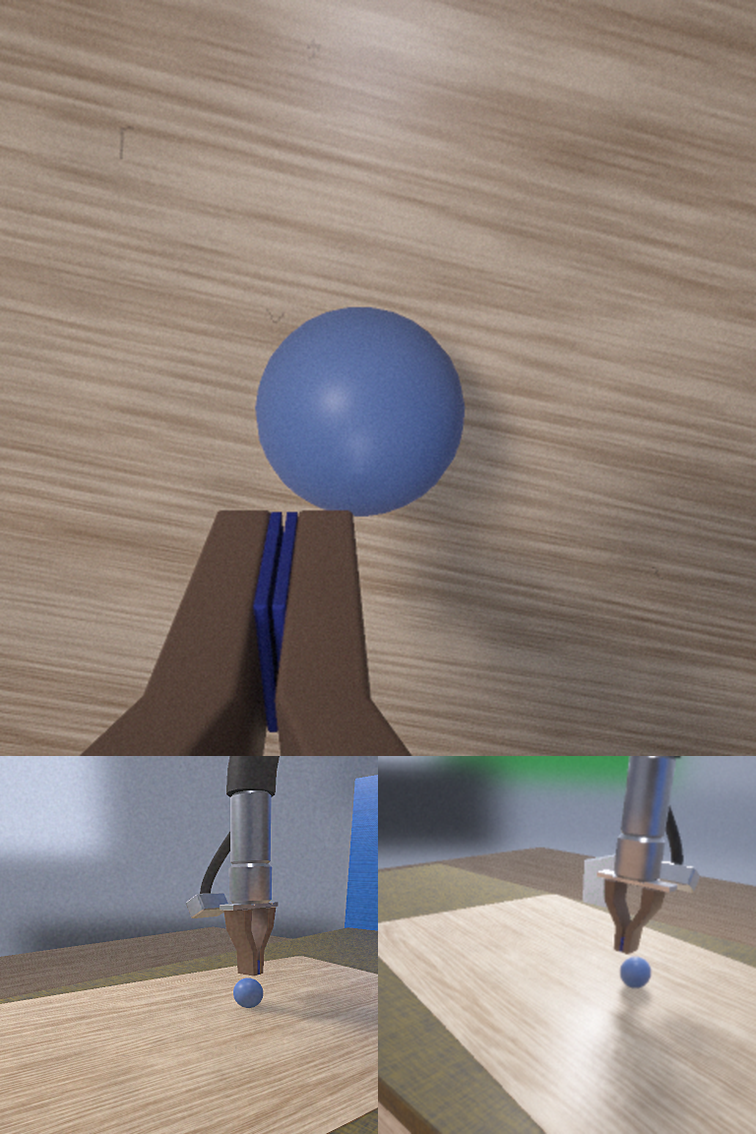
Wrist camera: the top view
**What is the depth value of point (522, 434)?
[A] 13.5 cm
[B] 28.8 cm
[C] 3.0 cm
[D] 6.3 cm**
A

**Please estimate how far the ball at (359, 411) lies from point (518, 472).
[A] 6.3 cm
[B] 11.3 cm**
A

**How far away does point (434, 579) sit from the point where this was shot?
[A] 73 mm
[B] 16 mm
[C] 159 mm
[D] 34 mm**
C

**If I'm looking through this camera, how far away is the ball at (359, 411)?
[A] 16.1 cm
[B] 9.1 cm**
B

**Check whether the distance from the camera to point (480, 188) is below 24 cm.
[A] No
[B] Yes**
B

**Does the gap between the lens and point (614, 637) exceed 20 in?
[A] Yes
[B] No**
B

